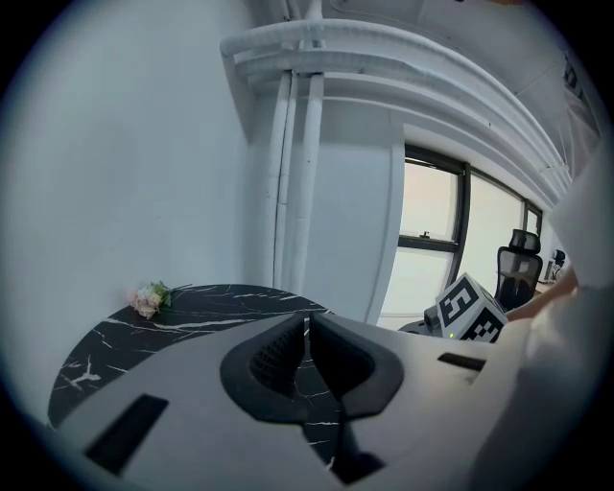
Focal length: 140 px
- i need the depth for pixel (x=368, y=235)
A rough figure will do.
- Roughly 101 centimetres.
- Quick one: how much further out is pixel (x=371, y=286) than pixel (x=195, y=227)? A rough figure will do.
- by 45 centimetres
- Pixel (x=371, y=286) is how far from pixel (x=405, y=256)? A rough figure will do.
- Around 56 centimetres.
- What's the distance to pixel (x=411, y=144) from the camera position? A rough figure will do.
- Somewhere near 102 centimetres.
